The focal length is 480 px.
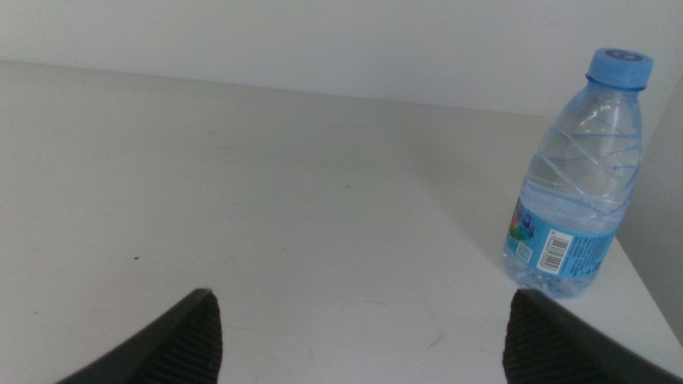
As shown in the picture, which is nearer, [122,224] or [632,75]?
[632,75]

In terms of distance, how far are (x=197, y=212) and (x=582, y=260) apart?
0.28 meters

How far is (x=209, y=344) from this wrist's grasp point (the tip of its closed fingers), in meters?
0.04

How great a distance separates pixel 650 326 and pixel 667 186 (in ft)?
1.07

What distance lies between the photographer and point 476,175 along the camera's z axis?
479 mm

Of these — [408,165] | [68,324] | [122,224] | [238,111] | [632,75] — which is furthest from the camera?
[238,111]

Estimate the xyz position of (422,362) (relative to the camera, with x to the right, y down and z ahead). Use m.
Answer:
(0.048, 0.102, 0.288)

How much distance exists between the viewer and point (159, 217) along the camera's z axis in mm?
383

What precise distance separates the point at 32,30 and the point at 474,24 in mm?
544

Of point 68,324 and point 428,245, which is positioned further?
point 428,245

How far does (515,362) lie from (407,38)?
517 mm

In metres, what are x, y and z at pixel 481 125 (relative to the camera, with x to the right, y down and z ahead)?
(0.168, -0.079, 0.581)

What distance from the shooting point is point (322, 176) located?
45.3 centimetres

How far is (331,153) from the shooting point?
0.49m

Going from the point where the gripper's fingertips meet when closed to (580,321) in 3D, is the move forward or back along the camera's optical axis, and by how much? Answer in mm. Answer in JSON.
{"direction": "back", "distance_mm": 20}

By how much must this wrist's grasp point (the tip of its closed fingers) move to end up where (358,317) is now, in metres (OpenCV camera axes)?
(0.004, 0.050, 0.195)

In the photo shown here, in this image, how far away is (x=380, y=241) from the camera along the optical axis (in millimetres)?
380

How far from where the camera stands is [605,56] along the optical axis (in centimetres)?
27.2

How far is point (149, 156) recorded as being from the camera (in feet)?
1.50

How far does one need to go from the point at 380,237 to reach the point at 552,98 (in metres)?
0.36

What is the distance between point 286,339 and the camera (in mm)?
294

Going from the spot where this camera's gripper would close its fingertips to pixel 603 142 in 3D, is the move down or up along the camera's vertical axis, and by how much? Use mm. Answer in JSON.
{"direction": "up", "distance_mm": 60}

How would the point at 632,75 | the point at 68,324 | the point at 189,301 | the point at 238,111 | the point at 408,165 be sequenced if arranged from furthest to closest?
the point at 238,111, the point at 408,165, the point at 68,324, the point at 632,75, the point at 189,301

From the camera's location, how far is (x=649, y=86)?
593 mm

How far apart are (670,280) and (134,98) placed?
648mm

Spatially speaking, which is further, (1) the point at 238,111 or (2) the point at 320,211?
(1) the point at 238,111

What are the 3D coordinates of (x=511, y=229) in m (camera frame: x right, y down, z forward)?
(0.121, 0.028, 0.345)
